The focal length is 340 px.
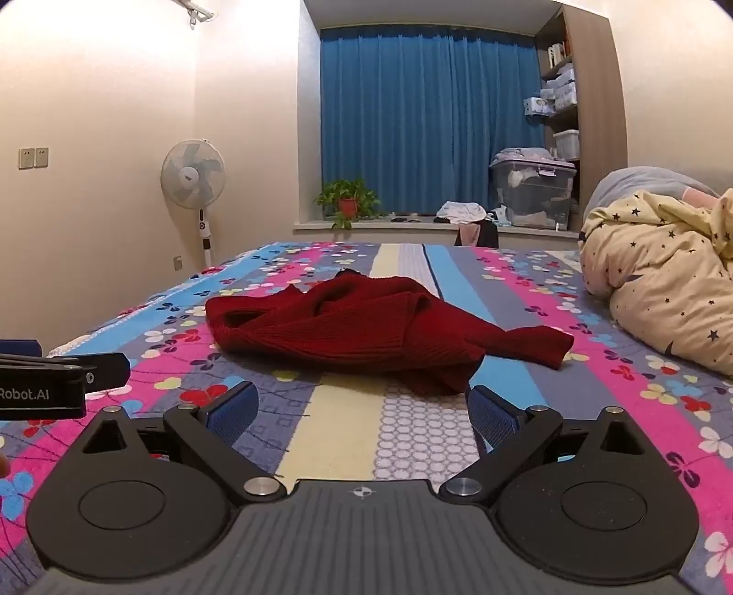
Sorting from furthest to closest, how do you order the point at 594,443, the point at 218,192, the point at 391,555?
the point at 218,192, the point at 594,443, the point at 391,555

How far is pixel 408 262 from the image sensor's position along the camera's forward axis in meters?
1.249

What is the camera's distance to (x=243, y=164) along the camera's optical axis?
6.673 ft

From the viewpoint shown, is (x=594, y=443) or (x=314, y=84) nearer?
(x=594, y=443)

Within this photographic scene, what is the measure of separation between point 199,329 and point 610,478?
708mm

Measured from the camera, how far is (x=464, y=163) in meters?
2.431

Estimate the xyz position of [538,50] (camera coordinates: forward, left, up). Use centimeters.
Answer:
(202.7, -148.4, 217.6)

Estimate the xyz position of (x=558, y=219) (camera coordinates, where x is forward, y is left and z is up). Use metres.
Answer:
(1.981, -1.299, 0.572)

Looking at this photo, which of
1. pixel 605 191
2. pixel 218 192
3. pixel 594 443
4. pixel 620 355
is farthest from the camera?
pixel 218 192

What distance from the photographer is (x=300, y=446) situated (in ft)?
1.084

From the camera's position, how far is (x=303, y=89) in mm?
2008

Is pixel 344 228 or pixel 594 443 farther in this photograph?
pixel 344 228

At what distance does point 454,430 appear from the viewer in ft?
1.155

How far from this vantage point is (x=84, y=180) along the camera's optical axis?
3.840 ft

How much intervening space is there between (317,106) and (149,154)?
1354 mm

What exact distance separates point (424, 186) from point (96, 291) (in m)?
2.351

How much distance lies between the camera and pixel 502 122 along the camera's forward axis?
7.625ft

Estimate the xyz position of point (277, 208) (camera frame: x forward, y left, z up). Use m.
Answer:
(2.113, 0.557, 0.624)

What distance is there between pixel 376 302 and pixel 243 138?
2037 millimetres

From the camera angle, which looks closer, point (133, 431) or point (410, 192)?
point (133, 431)

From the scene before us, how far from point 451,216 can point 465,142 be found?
784 mm

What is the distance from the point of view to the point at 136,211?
1.602m

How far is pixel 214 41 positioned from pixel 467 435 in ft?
9.125
